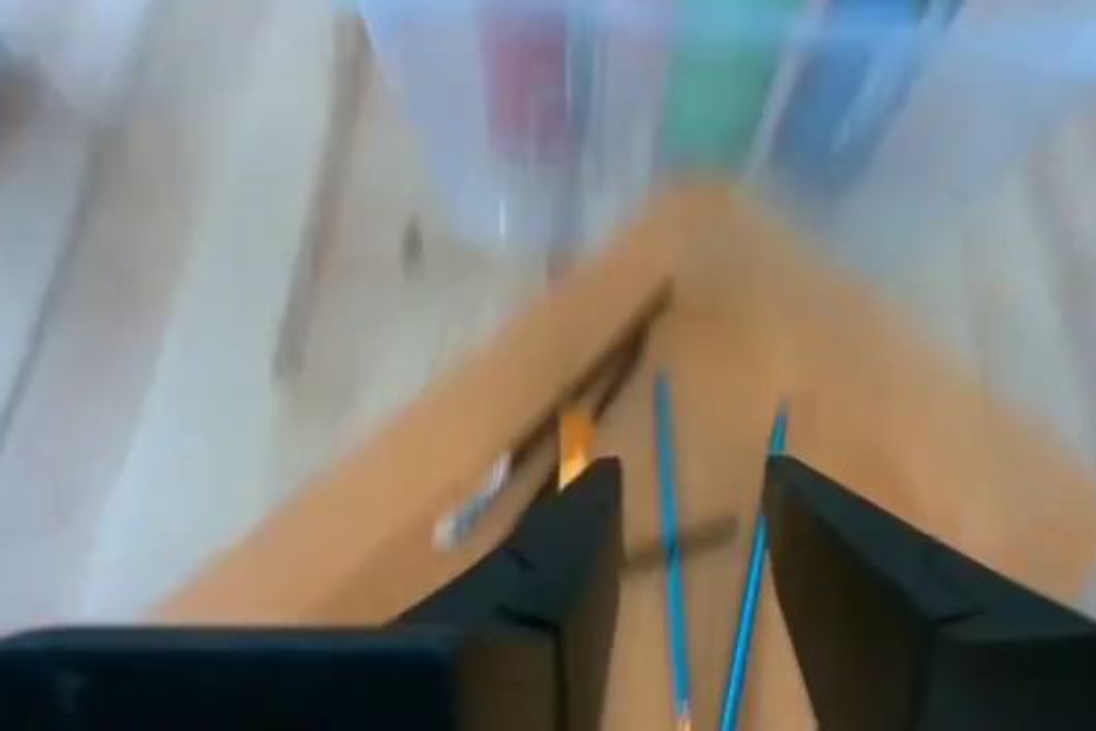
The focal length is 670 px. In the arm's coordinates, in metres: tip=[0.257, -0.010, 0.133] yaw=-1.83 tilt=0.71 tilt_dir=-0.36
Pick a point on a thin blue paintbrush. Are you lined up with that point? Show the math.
Thin blue paintbrush: at (780, 423)
Where the gripper would land if it went straight down: (629, 557)
Error right in the image ≈ 0.062 m
Error up in the image ≈ 0.055 m
Image right, in the arm's axes = (cos(yaw), sin(yaw)) = (cos(-1.83), sin(-1.83)) = (-0.256, -0.967)
Image up, in the arm's axes = (-sin(yaw), cos(yaw)) = (0.967, -0.256)
Move = error right * image right + error up * image up = 0.062 * (-0.256, -0.967) + 0.055 * (0.967, -0.256) = (0.037, -0.074) m
Target = tip + move = (0.257, -0.010) + (0.037, -0.074) = (0.294, -0.084) m
Length of the move = sqrt(0.037^2 + (-0.074)^2) = 0.083 m
Lined up (within 0.02 m)? 0.083 >= 0.02, so no
